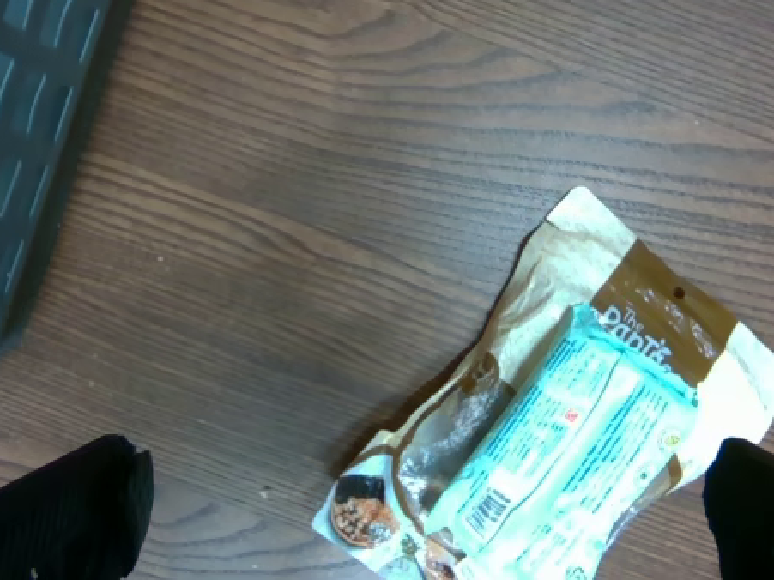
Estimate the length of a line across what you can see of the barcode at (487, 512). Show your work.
Actual span ≈ 2.2 cm
Opposite edges: (474, 531), (501, 495)
Span in pixels = √((501 - 474)² + (531 - 495)²) = 45 px
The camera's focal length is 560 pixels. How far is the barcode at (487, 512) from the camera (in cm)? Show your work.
Depth = focal length · actual span / span in pixels = 560 · 2.2 / 45 = 27.4 cm
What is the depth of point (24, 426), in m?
0.302
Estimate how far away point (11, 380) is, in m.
0.300
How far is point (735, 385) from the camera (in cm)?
28.3
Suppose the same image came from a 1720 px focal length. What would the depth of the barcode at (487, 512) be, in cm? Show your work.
Depth = focal length · actual span / span in pixels = 1720 · 2.2 / 45 = 84.1 cm
